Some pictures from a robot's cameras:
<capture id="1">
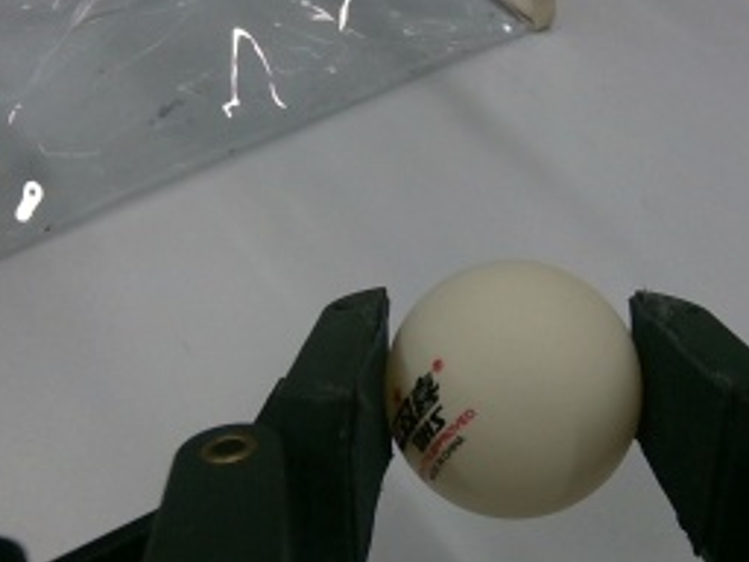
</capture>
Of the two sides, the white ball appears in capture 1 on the right.
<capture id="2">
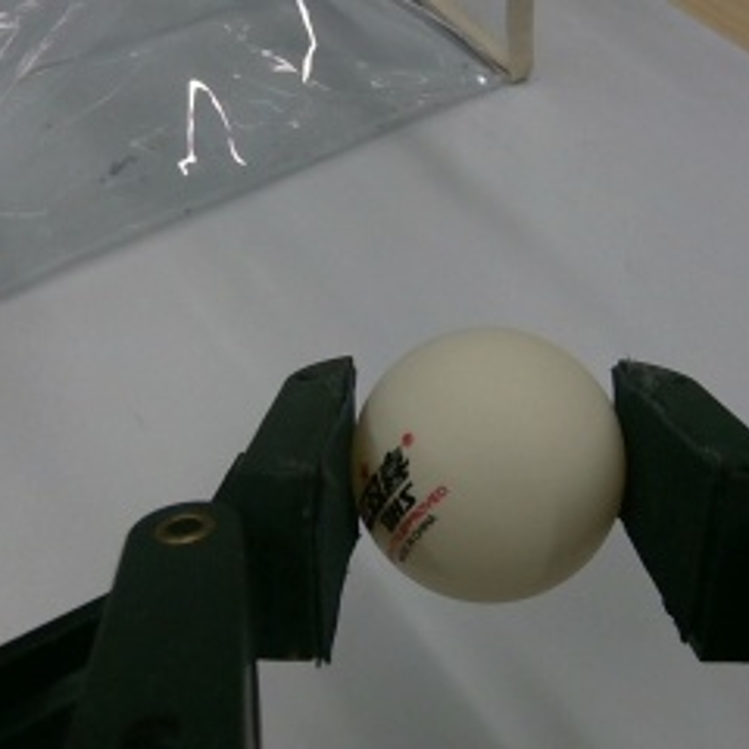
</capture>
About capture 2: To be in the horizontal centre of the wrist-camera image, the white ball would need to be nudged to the left.
